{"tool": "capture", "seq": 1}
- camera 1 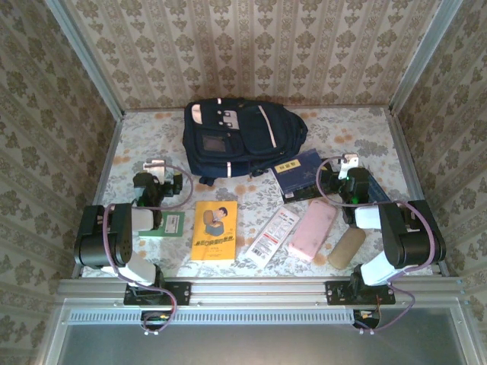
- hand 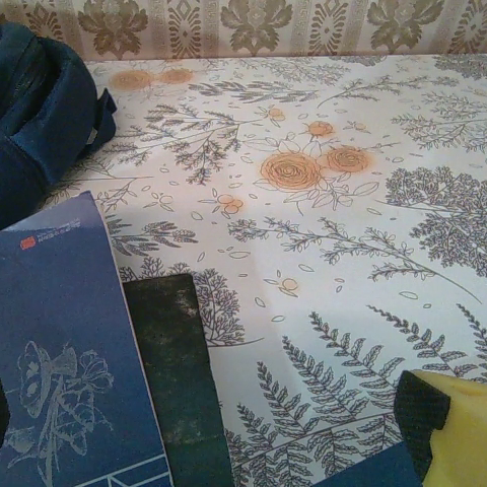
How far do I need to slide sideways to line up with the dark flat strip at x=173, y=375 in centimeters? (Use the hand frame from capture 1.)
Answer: 1.0 centimeters left
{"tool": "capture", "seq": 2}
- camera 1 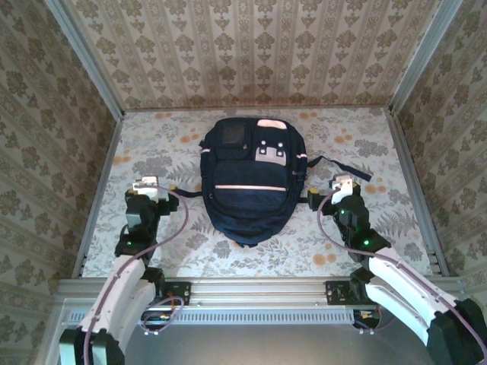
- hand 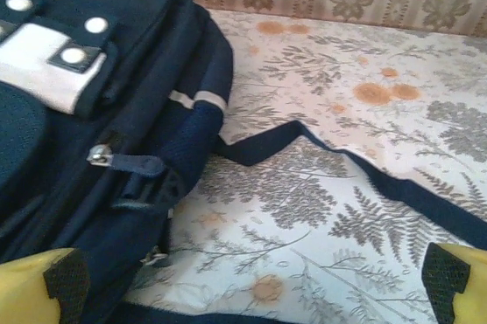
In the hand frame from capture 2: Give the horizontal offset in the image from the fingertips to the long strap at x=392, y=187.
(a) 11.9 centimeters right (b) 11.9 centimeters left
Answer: a
